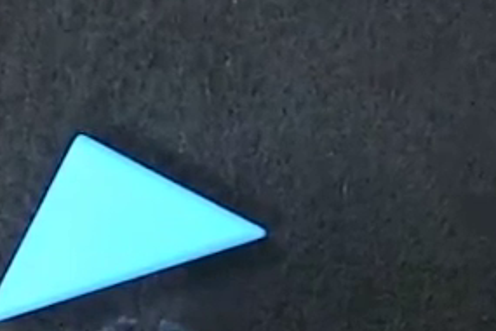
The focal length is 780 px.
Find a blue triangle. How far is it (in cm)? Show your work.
Position in the image: (113, 222)
Edge pixels: (81, 137), (126, 280)
Size in pixels = √((126 − 81)² + (280 − 137)²) = 150 px
Actual size ≈ 2.4 cm
Depth = focal length × actual size ÷ size in pixels = 780 × 2.4 ÷ 150 = 12.5 cm
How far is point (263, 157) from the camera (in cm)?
13.3
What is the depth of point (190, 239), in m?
0.126
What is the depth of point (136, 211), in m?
0.125
